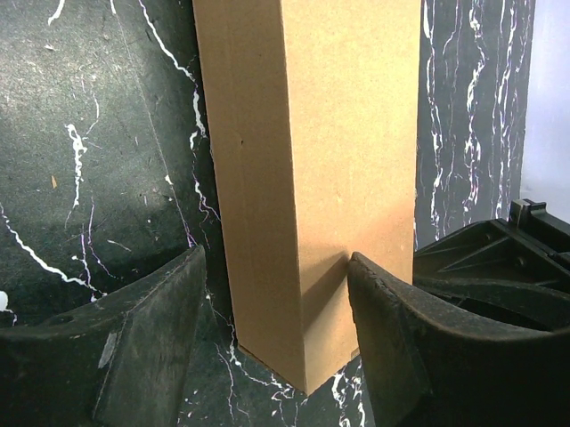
forward gap from the jaw tips along the gripper's pointing direction to the brown cardboard box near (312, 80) (millimetres)	28
side shift to align with the brown cardboard box (millimetres; use signs: + is right)	13
